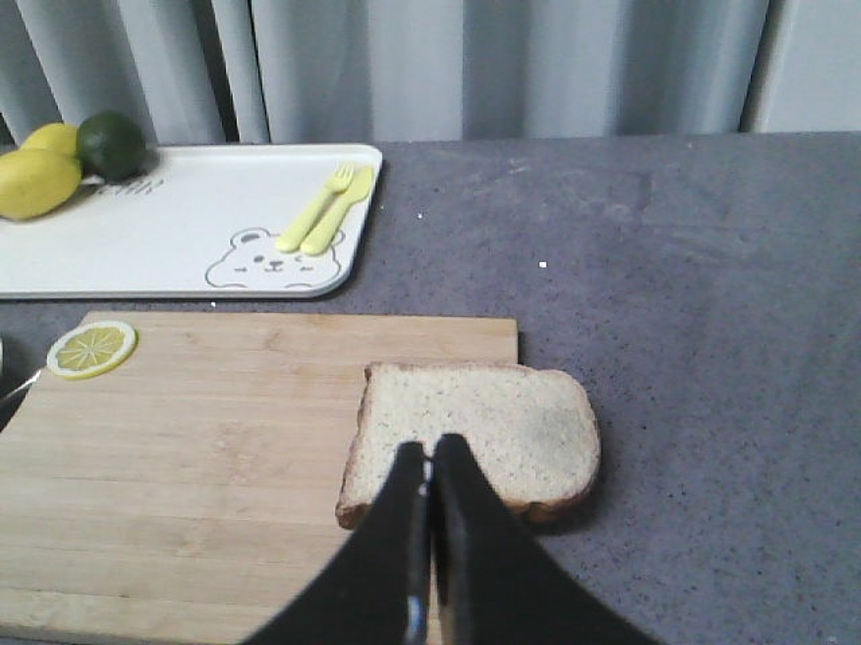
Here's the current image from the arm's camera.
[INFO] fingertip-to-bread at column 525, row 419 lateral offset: Right by 0.052 meters.
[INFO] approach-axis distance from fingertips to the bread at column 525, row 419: 0.233 meters.
